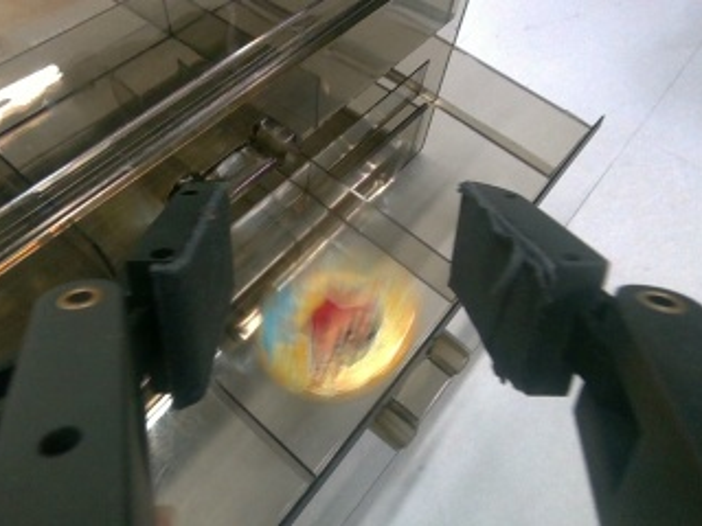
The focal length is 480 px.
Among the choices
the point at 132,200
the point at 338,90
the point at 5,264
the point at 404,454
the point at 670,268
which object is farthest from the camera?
the point at 670,268

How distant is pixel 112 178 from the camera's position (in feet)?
0.282

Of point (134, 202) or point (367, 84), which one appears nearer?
point (134, 202)

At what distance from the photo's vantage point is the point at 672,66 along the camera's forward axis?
0.292 metres

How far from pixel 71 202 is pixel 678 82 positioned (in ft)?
1.067

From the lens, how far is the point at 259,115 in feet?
0.375

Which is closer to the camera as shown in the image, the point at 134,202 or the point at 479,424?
the point at 134,202

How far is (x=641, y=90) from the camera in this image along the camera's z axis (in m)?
0.279

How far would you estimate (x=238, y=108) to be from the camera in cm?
10.7

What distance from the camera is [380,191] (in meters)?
0.222

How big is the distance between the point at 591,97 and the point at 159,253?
0.270 metres

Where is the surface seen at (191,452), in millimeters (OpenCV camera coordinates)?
(-54, 64, 156)

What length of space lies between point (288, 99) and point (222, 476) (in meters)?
0.121

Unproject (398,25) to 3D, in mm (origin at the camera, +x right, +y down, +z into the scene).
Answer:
(14, -73, 148)

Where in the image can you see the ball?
(338,329)

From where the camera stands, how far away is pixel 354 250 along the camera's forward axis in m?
0.206

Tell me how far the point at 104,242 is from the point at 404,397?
81 mm

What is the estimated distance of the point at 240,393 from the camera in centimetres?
16.8
